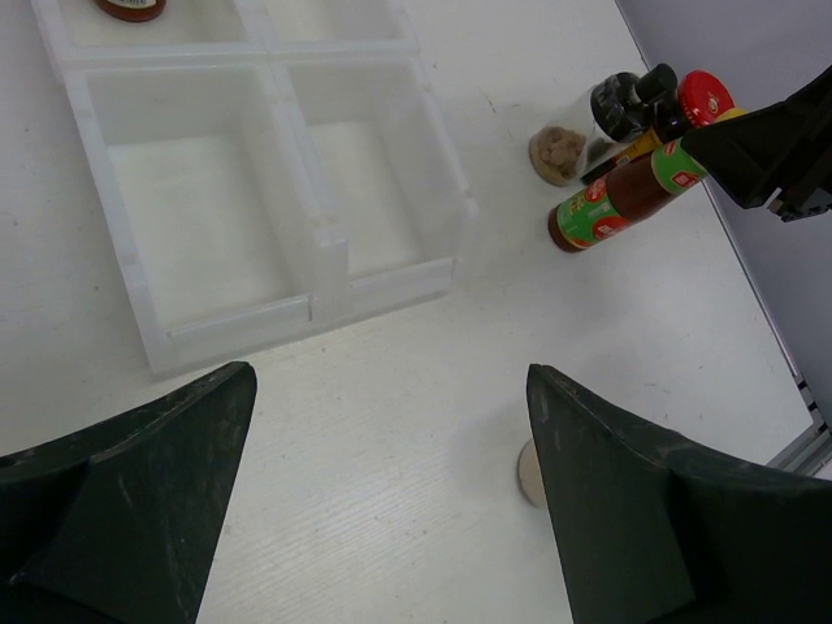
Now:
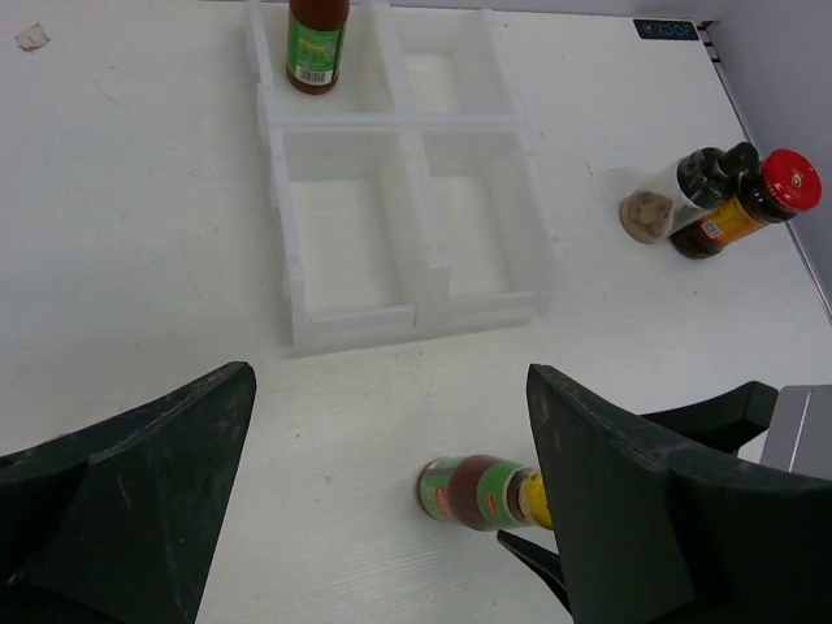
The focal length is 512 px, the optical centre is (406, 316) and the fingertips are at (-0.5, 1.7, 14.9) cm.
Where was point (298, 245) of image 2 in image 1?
[132, 236]
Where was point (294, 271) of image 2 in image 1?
[131, 274]
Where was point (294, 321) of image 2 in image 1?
[144, 340]
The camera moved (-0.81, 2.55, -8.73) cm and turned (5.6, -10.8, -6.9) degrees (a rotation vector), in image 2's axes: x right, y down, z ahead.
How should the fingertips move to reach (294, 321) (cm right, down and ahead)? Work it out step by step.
In image 1: (144, 340)
Lens distortion: small
With the camera's turn undone = (144, 340) rotated by (-5.6, 10.8, 6.9) degrees = (251, 363)
Parallax in x = 251 - 294 = -43 px
Pixels from centre = 251 - 406 = -155 px
Depth = (focal length × move right - pixels from centre × move ahead) / parallax = (512 × (-0.81) - (-155) × (-8.73)) / (-43) = (-414.72 - 1353.15) / (-43) = -1767.87 / (-43) = 41.1 cm
Right of the camera = (x - centre x) × depth / focal length = (294 - 406) × 41.1 / 512 = -9.0 cm
Down from the camera = (y - centre y) × depth / focal length = (321 - 316) × 41.1 / 512 = 0.4 cm
From the fingertips = (right, down, depth) - fingertips = (-9.0, 0.4, 41.1) - (-0.5, 1.7, 14.9) = (-8.5, -1.3, 26.2) cm
Between the fingers? no
